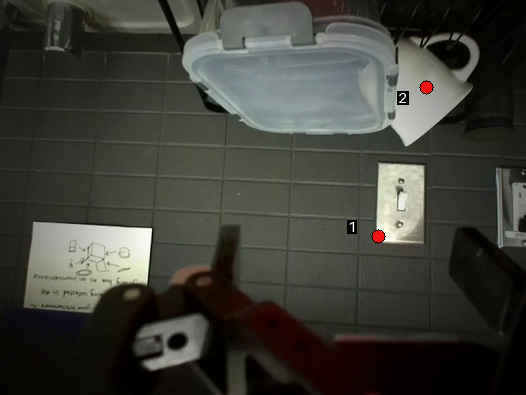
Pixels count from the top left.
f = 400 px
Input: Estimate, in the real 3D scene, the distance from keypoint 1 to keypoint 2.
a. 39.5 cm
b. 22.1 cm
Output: b
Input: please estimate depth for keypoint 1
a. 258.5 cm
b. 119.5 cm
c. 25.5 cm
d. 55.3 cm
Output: d
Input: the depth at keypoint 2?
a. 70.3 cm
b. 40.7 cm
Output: b
